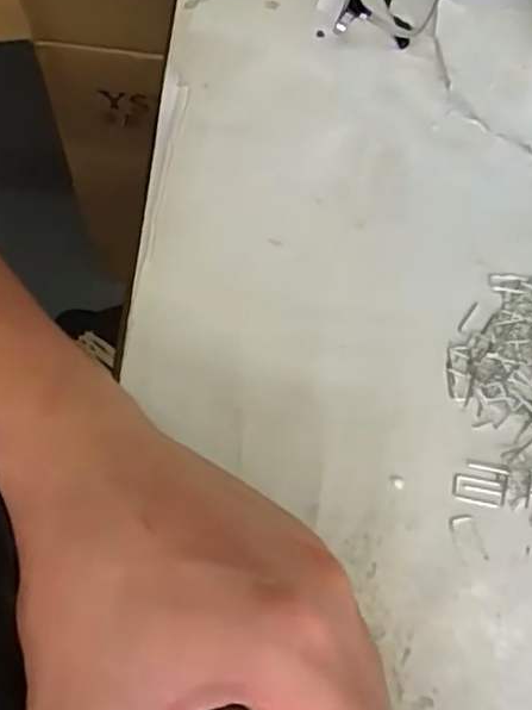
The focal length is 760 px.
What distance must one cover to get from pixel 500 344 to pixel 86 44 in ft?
1.840

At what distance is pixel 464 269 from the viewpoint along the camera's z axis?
309 mm

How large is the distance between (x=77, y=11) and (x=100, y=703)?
2.078 feet

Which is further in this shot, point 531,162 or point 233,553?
point 531,162

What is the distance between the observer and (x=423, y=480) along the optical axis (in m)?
0.275

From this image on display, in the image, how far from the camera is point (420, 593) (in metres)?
0.262

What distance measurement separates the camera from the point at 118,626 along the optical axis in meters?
0.191

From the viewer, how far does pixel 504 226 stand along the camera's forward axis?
31.4cm

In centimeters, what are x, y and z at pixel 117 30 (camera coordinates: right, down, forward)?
(-13.8, -30.2, 67.8)

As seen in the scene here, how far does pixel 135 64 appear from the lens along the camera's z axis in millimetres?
715

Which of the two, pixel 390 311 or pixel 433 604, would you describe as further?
pixel 390 311

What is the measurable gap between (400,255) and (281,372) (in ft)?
0.234

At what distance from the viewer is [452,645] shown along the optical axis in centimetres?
25.7

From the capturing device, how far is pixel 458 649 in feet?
0.841

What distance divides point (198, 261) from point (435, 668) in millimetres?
164

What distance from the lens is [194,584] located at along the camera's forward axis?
0.627 ft

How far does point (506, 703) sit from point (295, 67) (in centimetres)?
26.3

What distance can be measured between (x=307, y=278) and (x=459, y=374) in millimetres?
68

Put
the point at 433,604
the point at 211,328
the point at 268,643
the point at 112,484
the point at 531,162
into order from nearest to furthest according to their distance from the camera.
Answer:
the point at 268,643, the point at 112,484, the point at 433,604, the point at 211,328, the point at 531,162

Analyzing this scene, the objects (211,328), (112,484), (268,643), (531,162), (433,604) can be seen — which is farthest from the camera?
(531,162)

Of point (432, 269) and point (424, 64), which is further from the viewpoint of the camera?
point (424, 64)

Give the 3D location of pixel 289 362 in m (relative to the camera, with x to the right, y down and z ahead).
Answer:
(0.009, 0.003, 0.289)

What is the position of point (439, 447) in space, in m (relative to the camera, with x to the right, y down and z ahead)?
(0.061, 0.032, 0.279)
